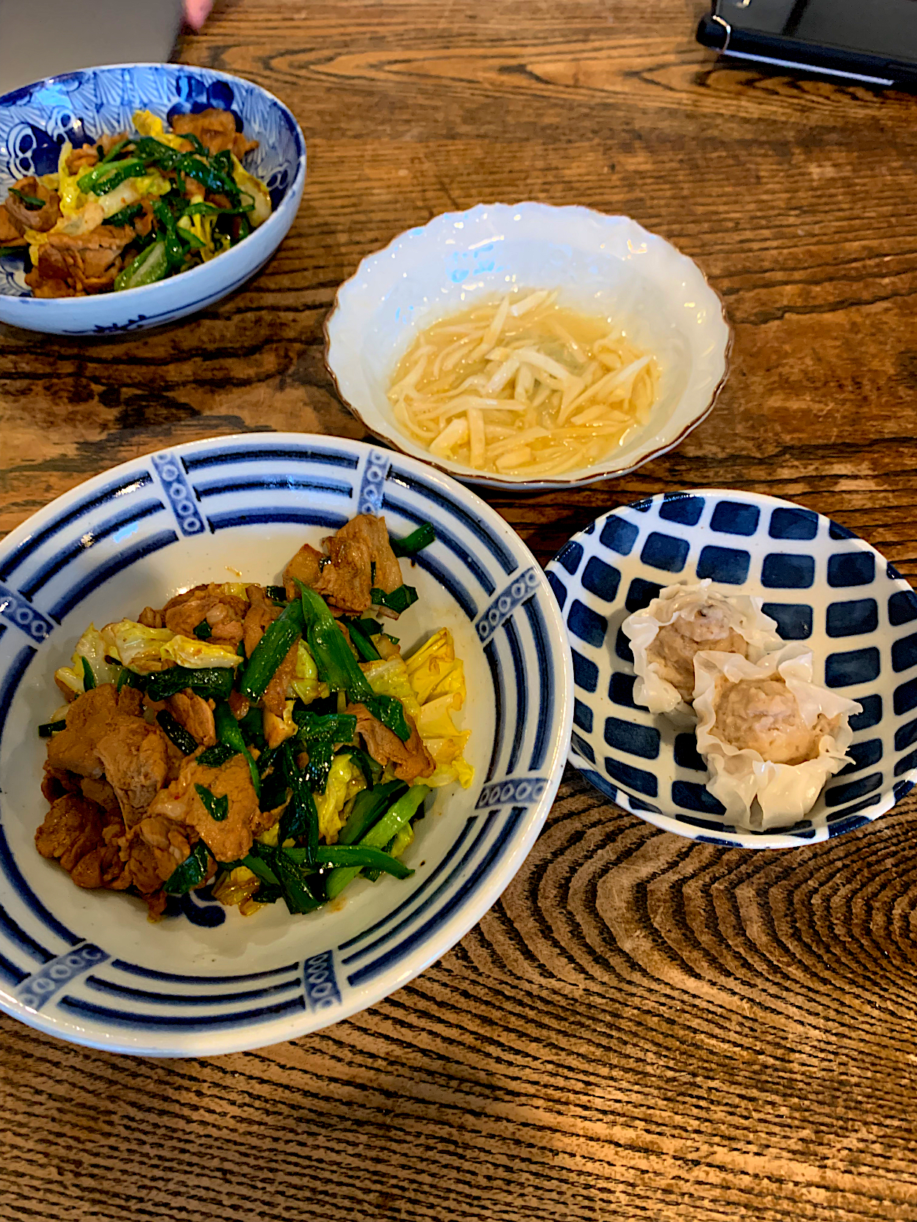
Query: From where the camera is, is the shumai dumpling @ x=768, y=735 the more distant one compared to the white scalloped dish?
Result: No
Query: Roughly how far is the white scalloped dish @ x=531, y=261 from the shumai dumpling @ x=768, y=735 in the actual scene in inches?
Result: 9.3
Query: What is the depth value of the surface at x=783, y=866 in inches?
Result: 10.7
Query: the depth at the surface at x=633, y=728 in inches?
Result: 11.8
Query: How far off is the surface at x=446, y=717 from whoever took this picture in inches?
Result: 10.4
